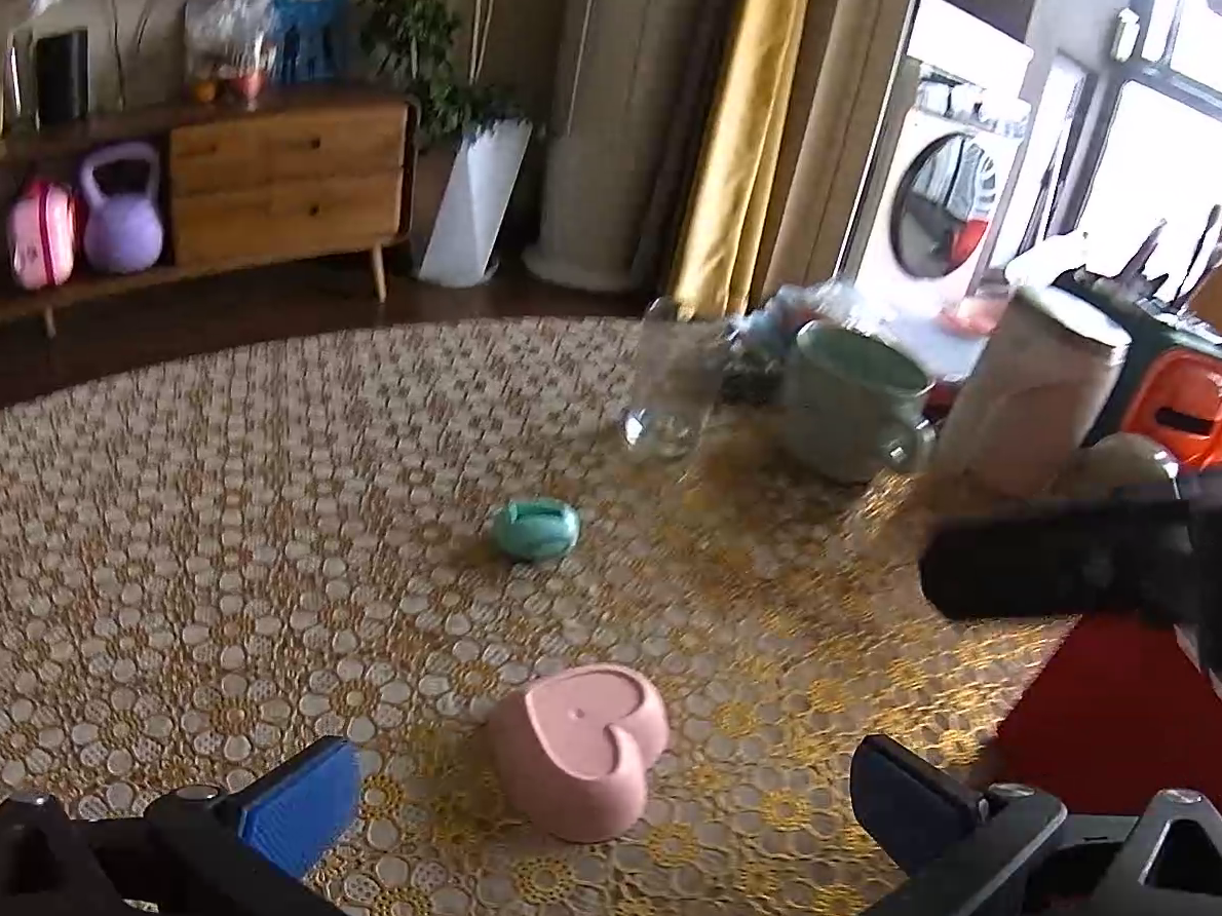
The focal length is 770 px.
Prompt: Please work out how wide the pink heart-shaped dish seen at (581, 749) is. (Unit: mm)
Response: About 66 mm.

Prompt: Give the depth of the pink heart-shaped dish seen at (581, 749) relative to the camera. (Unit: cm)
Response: Maybe 26.2 cm.

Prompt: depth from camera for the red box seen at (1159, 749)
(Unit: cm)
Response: About 23.1 cm.

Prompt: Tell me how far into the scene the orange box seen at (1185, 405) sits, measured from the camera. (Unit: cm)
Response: Roughly 47.9 cm from the viewpoint.

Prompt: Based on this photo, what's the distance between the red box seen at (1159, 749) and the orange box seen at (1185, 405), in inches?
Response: Somewhere around 15.9 in.

